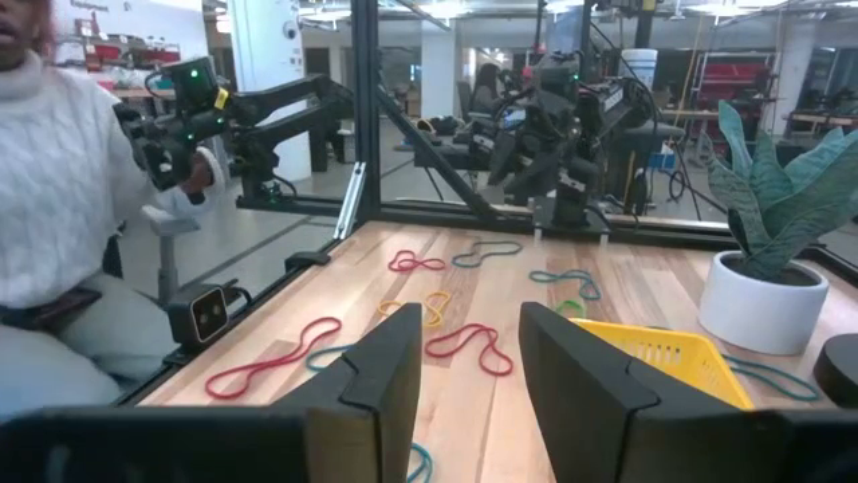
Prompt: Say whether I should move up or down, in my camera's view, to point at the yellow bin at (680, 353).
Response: Down.

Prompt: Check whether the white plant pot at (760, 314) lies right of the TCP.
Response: Yes.

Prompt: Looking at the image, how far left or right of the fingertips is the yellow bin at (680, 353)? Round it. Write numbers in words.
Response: Right: seven inches.

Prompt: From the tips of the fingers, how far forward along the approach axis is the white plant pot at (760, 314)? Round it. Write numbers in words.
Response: Eleven inches.

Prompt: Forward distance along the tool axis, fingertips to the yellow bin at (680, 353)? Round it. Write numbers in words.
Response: Eight inches.

